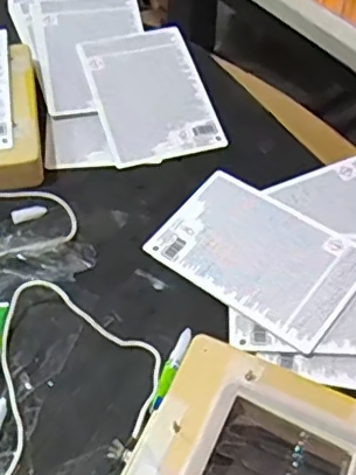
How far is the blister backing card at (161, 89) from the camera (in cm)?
69.4
